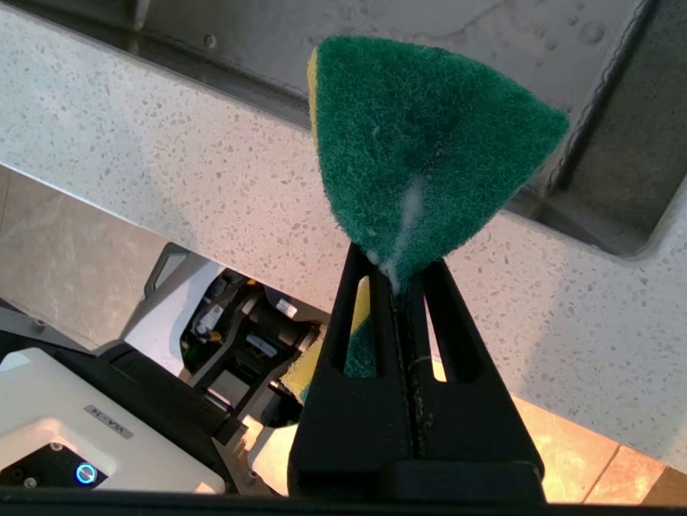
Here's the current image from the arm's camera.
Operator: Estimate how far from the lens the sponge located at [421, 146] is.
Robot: Around 10.0 cm
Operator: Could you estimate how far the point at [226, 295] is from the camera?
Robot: Around 104.2 cm
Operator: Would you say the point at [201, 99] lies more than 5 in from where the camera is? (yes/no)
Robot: Yes
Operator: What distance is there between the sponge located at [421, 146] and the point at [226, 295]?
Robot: Around 98.9 cm
